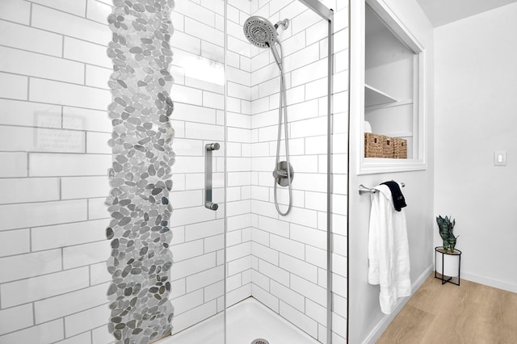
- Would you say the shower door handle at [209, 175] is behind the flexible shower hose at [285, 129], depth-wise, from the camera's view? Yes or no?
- no
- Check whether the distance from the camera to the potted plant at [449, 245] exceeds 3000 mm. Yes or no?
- no
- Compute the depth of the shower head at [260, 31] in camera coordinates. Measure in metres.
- 1.240 m
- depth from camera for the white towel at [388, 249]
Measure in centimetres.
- 127.0 cm
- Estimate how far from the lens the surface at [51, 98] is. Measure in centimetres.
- 66.6 cm
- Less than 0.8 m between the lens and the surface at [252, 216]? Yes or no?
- no
